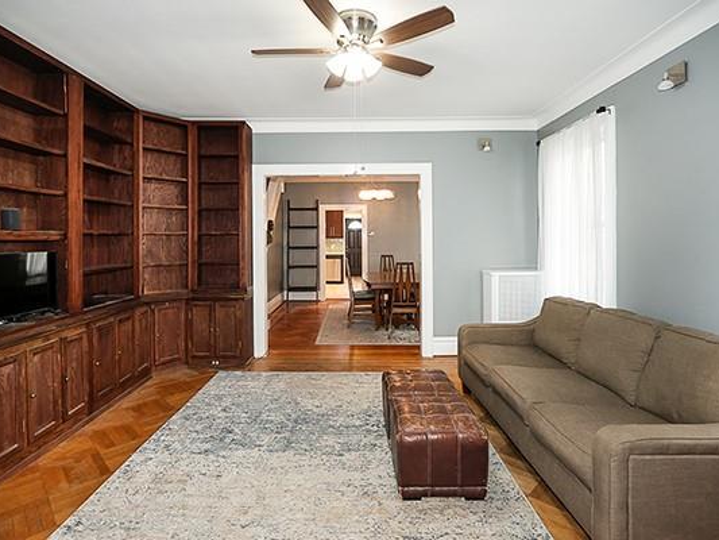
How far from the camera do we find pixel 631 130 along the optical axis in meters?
3.80

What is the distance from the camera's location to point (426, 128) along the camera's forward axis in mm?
5738

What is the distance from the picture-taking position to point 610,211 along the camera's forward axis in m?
4.10

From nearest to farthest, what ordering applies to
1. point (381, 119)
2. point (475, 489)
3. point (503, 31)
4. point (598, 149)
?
point (475, 489) → point (503, 31) → point (598, 149) → point (381, 119)

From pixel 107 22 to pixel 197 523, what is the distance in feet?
9.70

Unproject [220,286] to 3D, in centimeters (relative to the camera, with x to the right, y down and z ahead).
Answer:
(-156, 19, 562)

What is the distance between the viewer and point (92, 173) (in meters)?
4.68

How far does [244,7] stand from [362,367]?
3.63 meters

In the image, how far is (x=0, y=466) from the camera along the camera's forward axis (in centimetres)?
283

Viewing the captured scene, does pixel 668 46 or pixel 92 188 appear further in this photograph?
pixel 92 188

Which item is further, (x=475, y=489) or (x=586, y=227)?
(x=586, y=227)

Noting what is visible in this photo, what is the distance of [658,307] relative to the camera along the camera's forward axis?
3514 millimetres

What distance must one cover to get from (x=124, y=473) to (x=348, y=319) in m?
5.66

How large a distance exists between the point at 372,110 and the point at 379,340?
306 centimetres

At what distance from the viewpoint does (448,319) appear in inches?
230

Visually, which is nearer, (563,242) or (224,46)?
(224,46)

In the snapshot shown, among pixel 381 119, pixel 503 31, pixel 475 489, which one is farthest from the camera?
pixel 381 119

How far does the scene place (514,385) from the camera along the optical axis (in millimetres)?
3109

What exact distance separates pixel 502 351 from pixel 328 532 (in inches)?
87.6

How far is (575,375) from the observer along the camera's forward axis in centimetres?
328

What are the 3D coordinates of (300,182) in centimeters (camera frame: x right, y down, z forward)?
(-138, -201, 1162)

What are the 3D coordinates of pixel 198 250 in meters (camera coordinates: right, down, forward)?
(-1.79, -0.22, 5.60)

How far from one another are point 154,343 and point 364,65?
3560 millimetres
